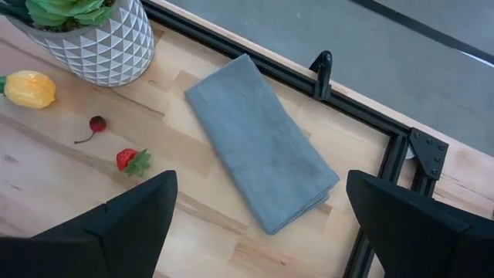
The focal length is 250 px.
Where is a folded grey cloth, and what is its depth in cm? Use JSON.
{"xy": [258, 158], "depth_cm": 36.2}
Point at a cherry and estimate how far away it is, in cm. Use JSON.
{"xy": [96, 123], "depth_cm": 34.5}
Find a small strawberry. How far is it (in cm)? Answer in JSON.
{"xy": [126, 161], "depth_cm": 32.6}
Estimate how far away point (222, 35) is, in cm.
39.7
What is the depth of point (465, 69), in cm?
146.0
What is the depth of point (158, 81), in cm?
38.1
